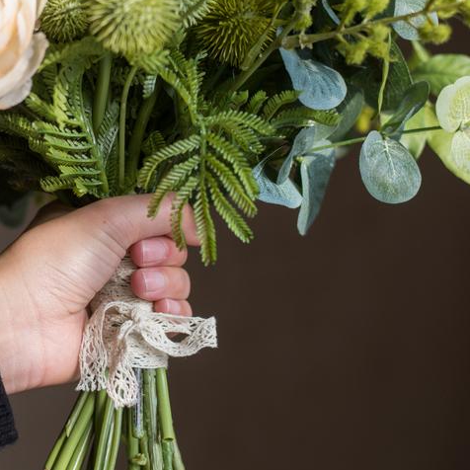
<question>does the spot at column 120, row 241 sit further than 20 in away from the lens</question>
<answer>Yes</answer>
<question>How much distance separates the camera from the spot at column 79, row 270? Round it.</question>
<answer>That's 26 in.</answer>
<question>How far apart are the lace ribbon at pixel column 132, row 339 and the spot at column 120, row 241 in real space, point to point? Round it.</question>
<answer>It comes to 2 in.</answer>
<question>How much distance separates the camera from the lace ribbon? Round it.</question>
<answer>Its depth is about 26 in.</answer>
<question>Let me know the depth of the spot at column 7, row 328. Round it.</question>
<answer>Estimated at 27 in.</answer>
